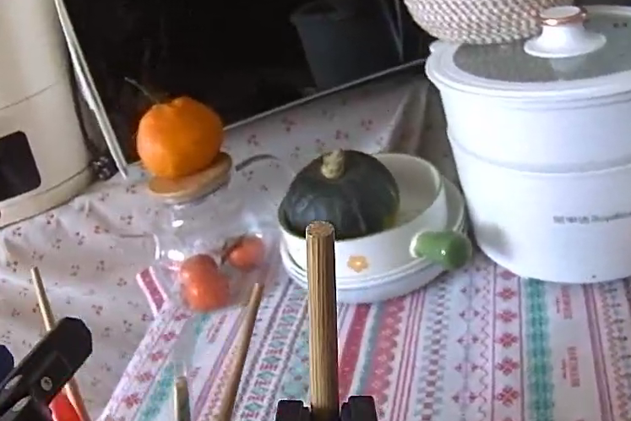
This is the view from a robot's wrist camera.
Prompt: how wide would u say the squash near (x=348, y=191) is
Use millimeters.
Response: 101 mm.

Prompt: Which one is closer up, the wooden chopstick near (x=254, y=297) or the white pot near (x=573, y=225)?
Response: The white pot.

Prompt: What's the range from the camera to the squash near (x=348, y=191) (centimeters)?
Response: 53.3 cm.

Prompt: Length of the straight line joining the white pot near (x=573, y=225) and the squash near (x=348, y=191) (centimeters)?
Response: 19.1 cm.

